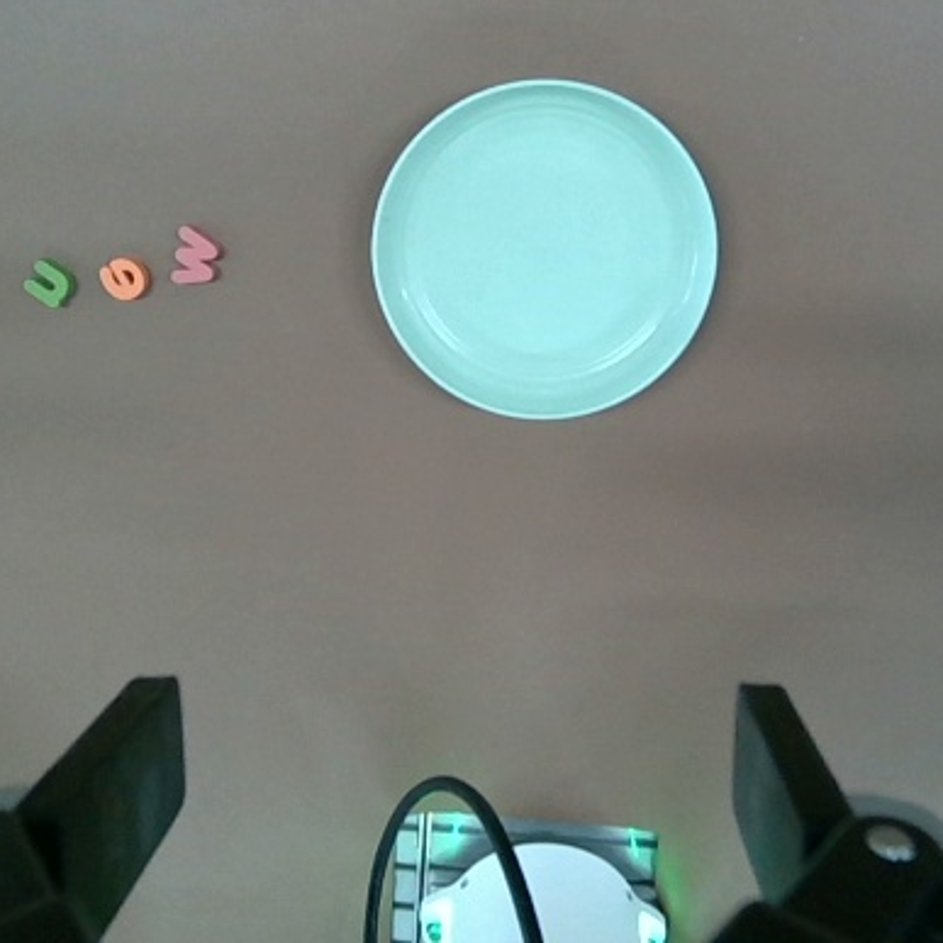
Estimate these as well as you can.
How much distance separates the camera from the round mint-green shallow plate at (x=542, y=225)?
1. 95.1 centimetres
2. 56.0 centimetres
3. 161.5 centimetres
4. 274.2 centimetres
2
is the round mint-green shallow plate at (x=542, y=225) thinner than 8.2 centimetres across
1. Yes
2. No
2
